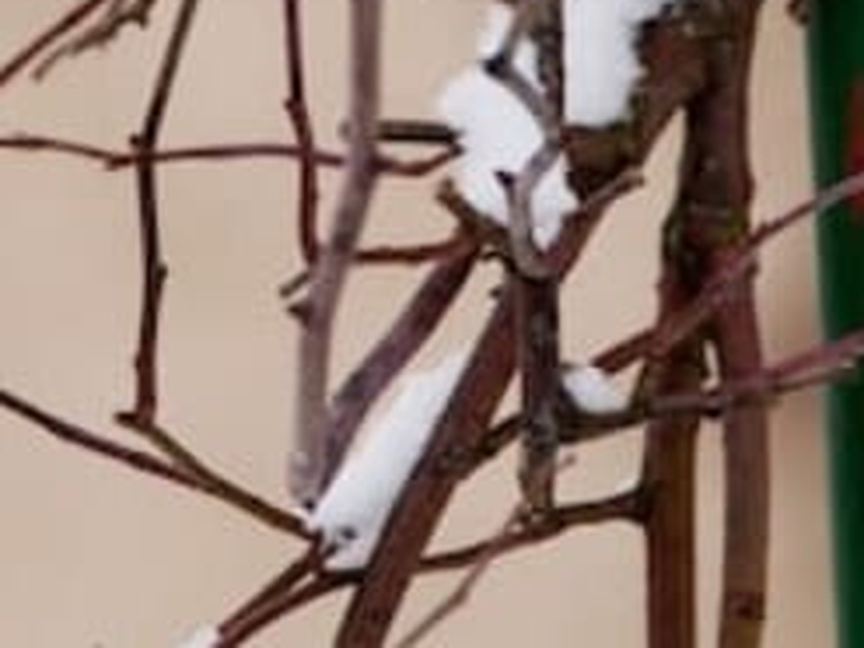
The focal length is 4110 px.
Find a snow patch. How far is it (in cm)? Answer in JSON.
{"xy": [379, 467], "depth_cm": 56.0}
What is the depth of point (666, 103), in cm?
55.0
